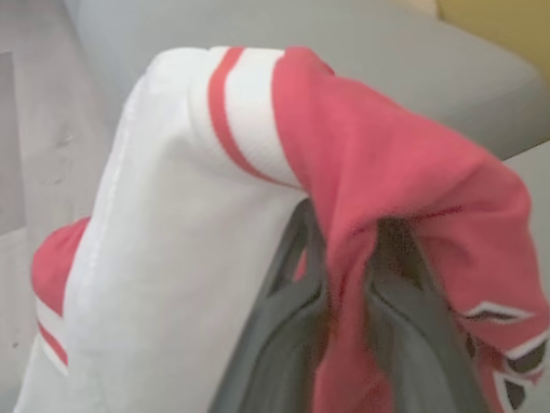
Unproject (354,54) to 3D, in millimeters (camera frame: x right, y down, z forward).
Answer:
(123, -233, 788)

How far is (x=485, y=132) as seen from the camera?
0.69 m

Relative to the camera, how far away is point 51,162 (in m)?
1.40

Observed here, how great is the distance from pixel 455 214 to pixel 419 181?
1.2cm

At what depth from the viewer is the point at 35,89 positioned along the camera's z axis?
178.9cm

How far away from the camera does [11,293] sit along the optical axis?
1042 mm

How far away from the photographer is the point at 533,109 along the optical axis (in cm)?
73.7

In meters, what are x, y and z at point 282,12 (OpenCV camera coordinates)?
(0.015, -0.365, 0.977)

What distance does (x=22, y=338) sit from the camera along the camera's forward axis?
0.94 metres

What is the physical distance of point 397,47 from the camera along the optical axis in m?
0.80

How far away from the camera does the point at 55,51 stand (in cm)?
205.8

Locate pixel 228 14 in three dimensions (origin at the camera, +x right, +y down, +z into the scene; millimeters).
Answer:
(-86, -363, 993)

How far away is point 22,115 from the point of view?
164.0 centimetres

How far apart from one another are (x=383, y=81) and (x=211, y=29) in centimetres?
37.7

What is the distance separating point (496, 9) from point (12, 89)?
1568mm
